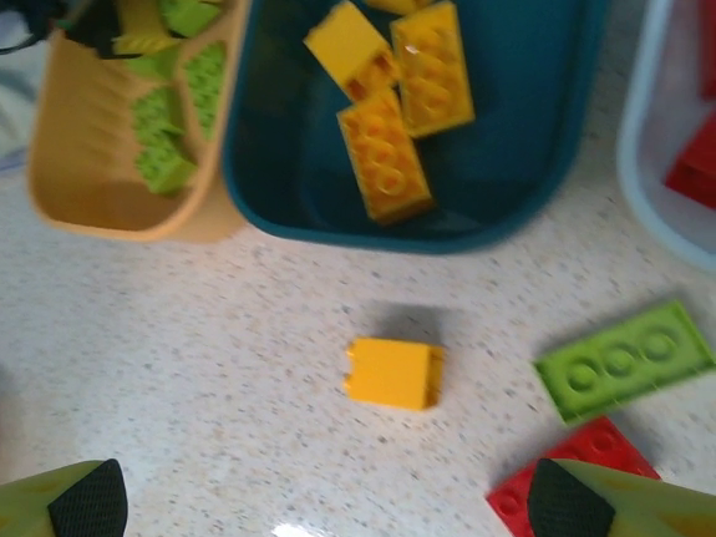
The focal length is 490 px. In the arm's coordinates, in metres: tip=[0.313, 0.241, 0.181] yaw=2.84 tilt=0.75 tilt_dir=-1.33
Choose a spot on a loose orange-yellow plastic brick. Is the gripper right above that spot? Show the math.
Loose orange-yellow plastic brick: at (392, 371)
Going straight down, the gripper lands at: (474, 422)
Offset right in the picture: about -0.031 m
Offset up in the picture: about 0.025 m
Picture right, in the arm's axes = (cos(yaw), sin(yaw)) = (cos(2.84), sin(2.84)) = (-0.955, 0.297)
Picture up, in the arm's axes = (-sin(yaw), cos(yaw)) = (-0.297, -0.955)
Move = offset right * picture right + offset up * picture up = -0.031 * (-0.955, 0.297) + 0.025 * (-0.297, -0.955) = (0.022, -0.033) m
Target = tip + move = (0.313, 0.241) + (0.022, -0.033) = (0.335, 0.208) m
Length of the move = sqrt(0.022^2 + (-0.033)^2) = 0.040 m
Lined up (within 0.02 m)? 0.040 >= 0.02, so no
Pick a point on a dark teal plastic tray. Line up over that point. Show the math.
Dark teal plastic tray: at (517, 138)
Going straight down, the gripper lands at: (474, 422)
Offset right in the picture: about 0.031 m
Offset up in the picture: about 0.140 m
Picture right, in the arm's axes = (cos(yaw), sin(yaw)) = (cos(2.84), sin(2.84)) = (-0.955, 0.297)
Picture up, in the arm's axes = (-sin(yaw), cos(yaw)) = (-0.297, -0.955)
Move = offset right * picture right + offset up * picture up = 0.031 * (-0.955, 0.297) + 0.140 * (-0.297, -0.955) = (-0.071, -0.124) m
Target = tip + move = (0.313, 0.241) + (-0.071, -0.124) = (0.242, 0.117) m
Length of the move = sqrt((-0.071)^2 + (-0.124)^2) = 0.143 m
Lined up already (within 0.02 m)? 0.143 >= 0.02, so no
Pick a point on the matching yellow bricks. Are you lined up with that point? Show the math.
Matching yellow bricks: at (386, 155)
Going straight down, the gripper lands at: (474, 422)
Offset right in the picture: about -0.031 m
Offset up in the picture: about 0.136 m
Picture right, in the arm's axes = (cos(yaw), sin(yaw)) = (cos(2.84), sin(2.84)) = (-0.955, 0.297)
Picture up, in the arm's axes = (-sin(yaw), cos(yaw)) = (-0.297, -0.955)
Move = offset right * picture right + offset up * picture up = -0.031 * (-0.955, 0.297) + 0.136 * (-0.297, -0.955) = (-0.011, -0.139) m
Target = tip + move = (0.313, 0.241) + (-0.011, -0.139) = (0.302, 0.102) m
Length of the move = sqrt((-0.011)^2 + (-0.139)^2) = 0.139 m
Lined up (within 0.02 m)? 0.139 >= 0.02, so no
